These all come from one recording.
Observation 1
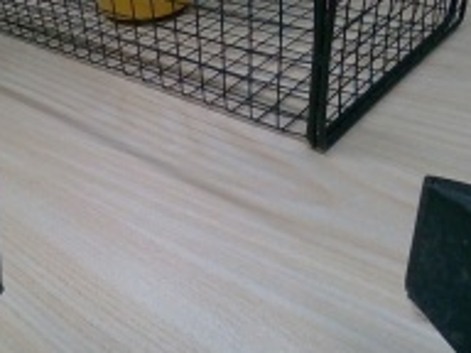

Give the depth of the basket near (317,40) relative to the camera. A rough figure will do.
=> ~0.19 m.
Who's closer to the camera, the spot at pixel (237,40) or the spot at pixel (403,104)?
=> The spot at pixel (403,104).
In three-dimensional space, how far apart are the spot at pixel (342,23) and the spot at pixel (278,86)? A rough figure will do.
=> ~0.09 m.
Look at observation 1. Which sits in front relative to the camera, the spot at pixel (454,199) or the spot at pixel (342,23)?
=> The spot at pixel (454,199).
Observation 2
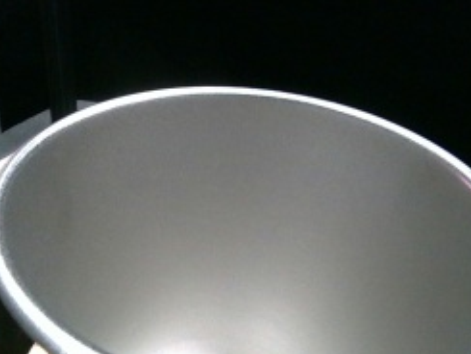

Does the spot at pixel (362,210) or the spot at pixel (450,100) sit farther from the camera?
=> The spot at pixel (450,100).
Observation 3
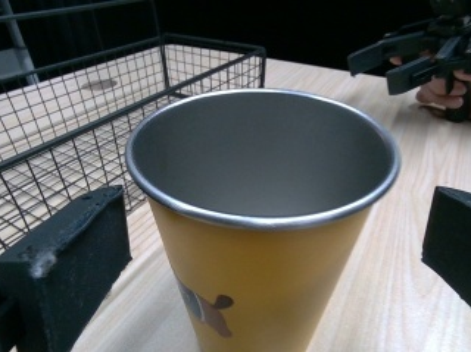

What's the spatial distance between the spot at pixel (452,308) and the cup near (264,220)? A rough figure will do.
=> ~0.17 m.
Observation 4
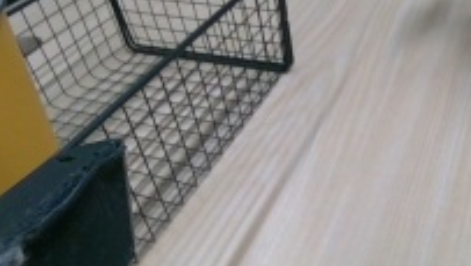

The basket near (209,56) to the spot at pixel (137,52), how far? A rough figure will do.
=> ~0.07 m.
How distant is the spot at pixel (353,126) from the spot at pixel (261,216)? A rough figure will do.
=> ~0.08 m.
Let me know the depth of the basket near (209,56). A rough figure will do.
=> ~0.39 m.
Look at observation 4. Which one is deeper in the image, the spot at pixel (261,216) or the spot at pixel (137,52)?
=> The spot at pixel (137,52).
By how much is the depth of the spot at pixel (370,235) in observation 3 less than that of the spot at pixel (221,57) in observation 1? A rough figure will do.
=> 0.06 m.
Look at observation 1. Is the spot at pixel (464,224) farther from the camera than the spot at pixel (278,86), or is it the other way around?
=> The spot at pixel (278,86).
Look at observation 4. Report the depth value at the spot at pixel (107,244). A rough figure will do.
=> ~0.08 m.
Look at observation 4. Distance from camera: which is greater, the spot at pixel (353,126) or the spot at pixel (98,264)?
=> The spot at pixel (353,126).
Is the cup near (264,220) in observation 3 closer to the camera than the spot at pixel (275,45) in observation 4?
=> Yes.
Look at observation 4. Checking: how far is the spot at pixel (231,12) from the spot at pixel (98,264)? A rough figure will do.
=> ~0.40 m.
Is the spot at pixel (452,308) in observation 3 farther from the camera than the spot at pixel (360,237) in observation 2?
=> Yes.
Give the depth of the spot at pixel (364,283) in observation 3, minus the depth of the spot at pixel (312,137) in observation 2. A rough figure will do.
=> 0.09 m.
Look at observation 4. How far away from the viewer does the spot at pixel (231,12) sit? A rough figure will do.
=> ~0.45 m.
